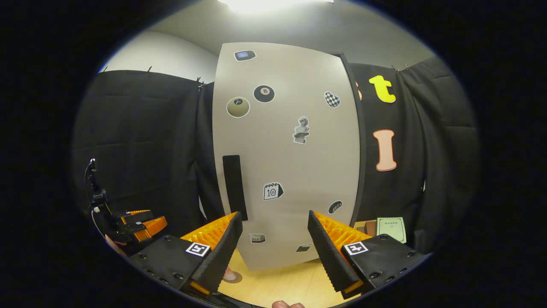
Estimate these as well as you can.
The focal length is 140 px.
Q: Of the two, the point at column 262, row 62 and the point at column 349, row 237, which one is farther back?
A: the point at column 262, row 62
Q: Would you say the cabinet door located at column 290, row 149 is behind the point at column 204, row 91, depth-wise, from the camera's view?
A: no
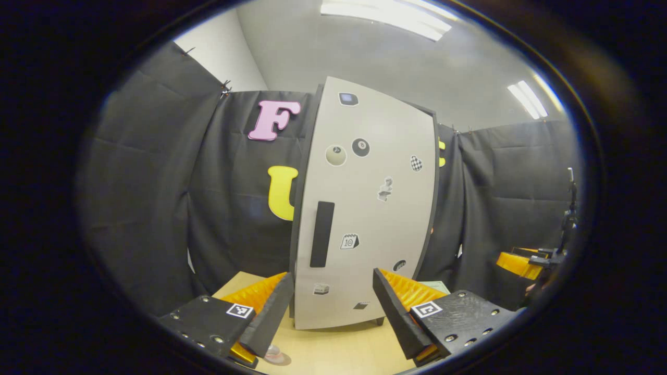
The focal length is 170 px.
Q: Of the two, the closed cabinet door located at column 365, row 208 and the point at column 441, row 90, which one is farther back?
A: the point at column 441, row 90
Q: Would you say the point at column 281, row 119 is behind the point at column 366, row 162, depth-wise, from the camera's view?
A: yes
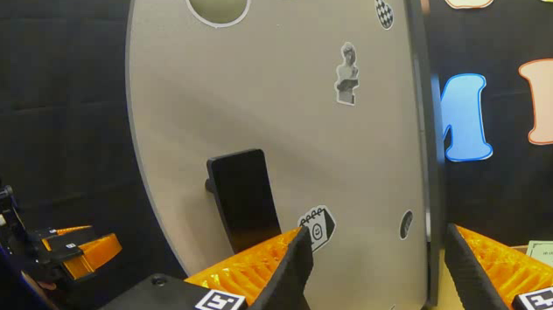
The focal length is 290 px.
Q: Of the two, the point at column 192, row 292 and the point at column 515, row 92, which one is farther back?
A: the point at column 515, row 92
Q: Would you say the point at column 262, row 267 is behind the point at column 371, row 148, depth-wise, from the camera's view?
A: no
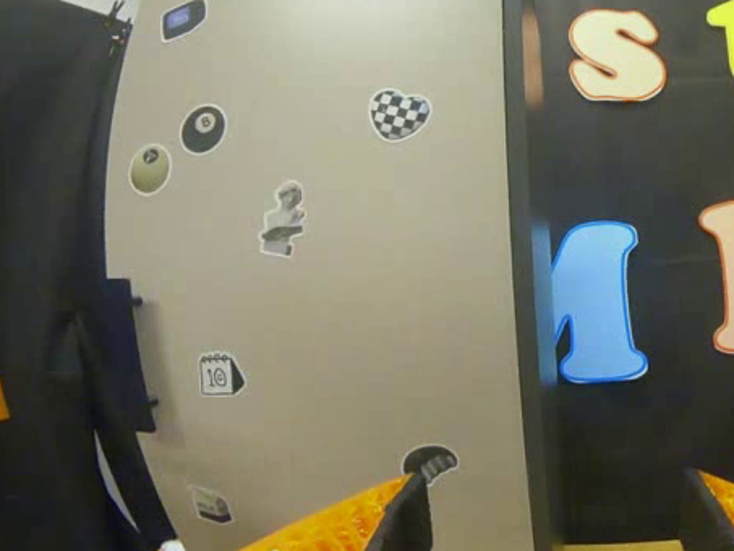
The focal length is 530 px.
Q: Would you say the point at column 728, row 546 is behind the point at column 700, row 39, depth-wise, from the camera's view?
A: no
